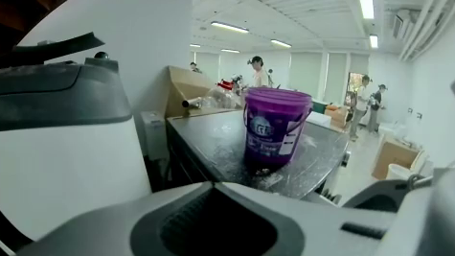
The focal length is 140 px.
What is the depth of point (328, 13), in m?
2.26
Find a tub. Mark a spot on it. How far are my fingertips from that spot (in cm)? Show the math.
Where the fingertips would meet: at (222, 177), depth ≈ 11.0 cm
Tub: at (275, 127), depth ≈ 29.0 cm
Ahead = object depth − fingertip depth = 29.0 − 11.0 = 18.0 cm
Right of the fingertips ≈ 12.3 cm
Down from the fingertips ≈ -2.0 cm
Total distance = √(ahead² + right² + down²) = √(18.0² + 12.3² + (-2.0)²) = 21.9 cm
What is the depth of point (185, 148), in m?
0.41
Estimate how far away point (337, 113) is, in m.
3.47
